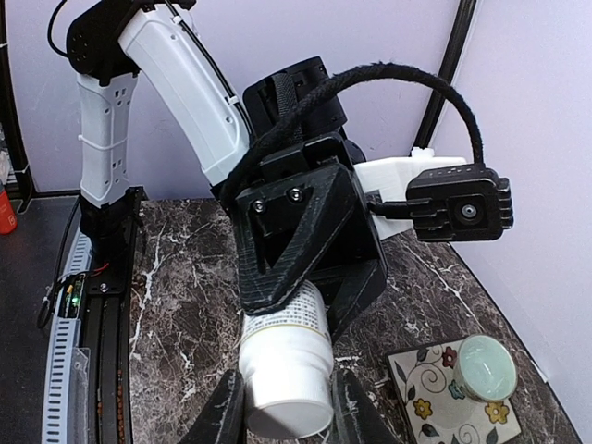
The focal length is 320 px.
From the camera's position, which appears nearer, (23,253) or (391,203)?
(391,203)

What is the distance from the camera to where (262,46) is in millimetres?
567

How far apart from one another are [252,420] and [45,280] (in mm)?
541

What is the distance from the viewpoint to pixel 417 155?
164mm

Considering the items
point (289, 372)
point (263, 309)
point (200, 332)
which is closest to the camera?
point (289, 372)

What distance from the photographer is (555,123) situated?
17.48 inches

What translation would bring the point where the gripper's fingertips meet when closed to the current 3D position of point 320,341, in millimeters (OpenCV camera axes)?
(11, -12, 7)

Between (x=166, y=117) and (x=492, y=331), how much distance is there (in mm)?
799

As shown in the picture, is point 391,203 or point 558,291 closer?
point 391,203

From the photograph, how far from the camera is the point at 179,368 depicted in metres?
0.388

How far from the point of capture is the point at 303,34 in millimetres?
570

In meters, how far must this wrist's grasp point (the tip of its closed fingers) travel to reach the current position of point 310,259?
0.049

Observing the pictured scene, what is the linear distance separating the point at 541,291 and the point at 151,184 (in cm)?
89.0

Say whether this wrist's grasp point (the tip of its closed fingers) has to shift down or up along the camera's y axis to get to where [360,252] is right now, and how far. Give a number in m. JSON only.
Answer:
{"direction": "up", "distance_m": 0.035}

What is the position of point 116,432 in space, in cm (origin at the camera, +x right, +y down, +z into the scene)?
(-21.3, 26.0, 29.4)

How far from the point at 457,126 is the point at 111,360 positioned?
87.5cm

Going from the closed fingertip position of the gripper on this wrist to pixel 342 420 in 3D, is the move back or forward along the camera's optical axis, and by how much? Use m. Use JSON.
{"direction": "back", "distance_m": 0.022}

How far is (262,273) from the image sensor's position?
0.126 metres

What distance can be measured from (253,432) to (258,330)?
0.114 ft

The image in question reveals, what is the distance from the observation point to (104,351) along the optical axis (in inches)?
14.79

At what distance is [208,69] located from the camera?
25.5 centimetres

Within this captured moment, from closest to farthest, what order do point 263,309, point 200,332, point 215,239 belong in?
point 263,309 < point 200,332 < point 215,239

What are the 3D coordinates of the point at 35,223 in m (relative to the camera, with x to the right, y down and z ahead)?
(-0.533, 0.001, 0.525)

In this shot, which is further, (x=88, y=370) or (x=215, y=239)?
(x=215, y=239)

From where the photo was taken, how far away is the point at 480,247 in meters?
0.652

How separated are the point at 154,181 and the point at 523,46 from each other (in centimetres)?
89.2

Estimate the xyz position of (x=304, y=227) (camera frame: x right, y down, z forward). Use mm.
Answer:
(7, 2, 132)
